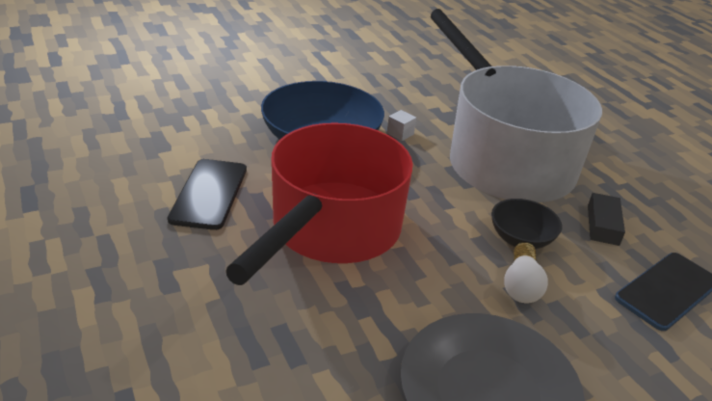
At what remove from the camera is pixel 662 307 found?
2.461ft

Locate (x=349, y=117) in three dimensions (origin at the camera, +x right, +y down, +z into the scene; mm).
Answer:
(-10, -132, 1040)

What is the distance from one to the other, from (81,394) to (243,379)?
0.478 ft

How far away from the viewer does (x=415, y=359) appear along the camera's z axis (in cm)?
65.4

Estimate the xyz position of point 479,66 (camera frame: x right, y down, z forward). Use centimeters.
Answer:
(18.9, -20.6, 100.2)

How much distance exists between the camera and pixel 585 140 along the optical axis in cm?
87.7

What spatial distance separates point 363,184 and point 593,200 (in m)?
0.314

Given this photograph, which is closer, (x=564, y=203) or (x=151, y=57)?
(x=564, y=203)

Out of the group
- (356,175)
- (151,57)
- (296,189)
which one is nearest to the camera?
(296,189)

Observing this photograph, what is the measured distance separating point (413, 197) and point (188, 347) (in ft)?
1.231

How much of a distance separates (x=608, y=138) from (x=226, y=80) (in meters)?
0.652

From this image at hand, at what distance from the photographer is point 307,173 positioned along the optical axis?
88.6 centimetres

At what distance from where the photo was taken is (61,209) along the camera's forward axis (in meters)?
0.825

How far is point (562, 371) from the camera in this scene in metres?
0.654

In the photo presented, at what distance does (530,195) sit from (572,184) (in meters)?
0.075

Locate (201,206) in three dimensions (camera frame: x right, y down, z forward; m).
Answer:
(-0.194, 0.008, 0.837)

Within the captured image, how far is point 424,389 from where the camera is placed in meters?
0.629

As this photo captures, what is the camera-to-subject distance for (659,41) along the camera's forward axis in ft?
4.777

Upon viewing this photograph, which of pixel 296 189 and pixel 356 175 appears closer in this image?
pixel 296 189

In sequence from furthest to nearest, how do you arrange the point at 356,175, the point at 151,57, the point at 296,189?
1. the point at 151,57
2. the point at 356,175
3. the point at 296,189

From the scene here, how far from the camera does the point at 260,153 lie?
96.1cm

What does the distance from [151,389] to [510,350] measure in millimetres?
358
